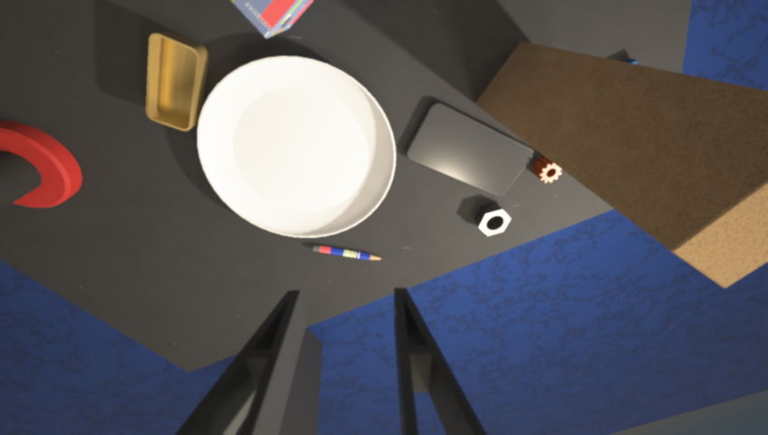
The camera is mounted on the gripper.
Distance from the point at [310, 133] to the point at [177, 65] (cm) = 13.3
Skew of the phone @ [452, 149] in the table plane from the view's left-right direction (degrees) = 26
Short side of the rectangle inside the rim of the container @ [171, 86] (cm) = 3.5
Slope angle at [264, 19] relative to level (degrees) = 0
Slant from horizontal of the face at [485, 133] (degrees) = 1
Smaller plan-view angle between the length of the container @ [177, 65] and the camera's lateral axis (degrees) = 65
